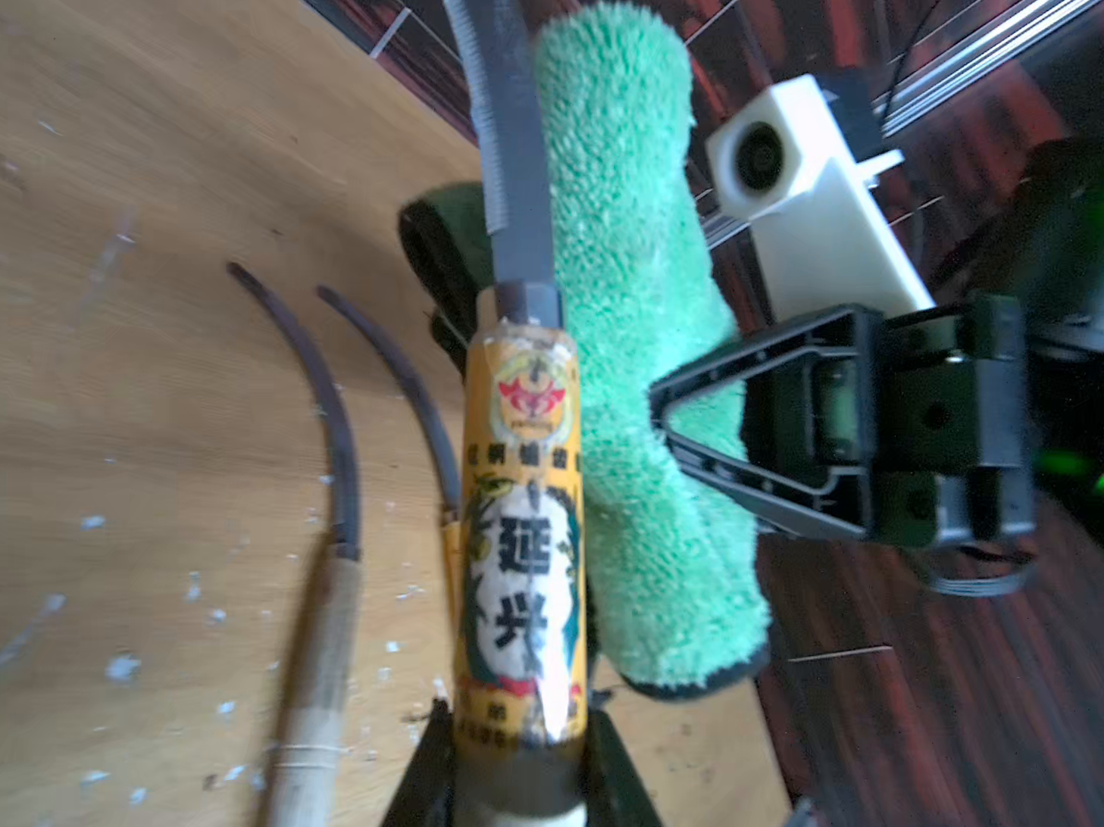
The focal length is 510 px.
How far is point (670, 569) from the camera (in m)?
0.117
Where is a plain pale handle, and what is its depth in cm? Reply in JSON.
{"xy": [303, 773], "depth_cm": 20.2}
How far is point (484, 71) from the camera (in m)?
0.082
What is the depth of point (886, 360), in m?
0.154
